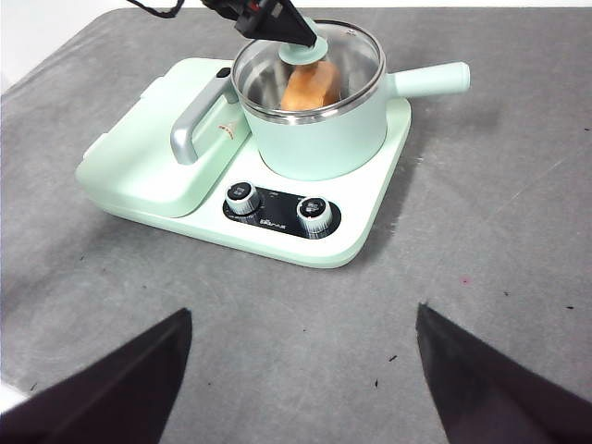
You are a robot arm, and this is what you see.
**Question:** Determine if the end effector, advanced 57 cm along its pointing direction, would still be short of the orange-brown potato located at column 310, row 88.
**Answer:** no

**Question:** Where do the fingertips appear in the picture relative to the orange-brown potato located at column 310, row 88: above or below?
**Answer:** below

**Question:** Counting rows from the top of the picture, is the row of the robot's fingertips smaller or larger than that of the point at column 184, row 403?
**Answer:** smaller

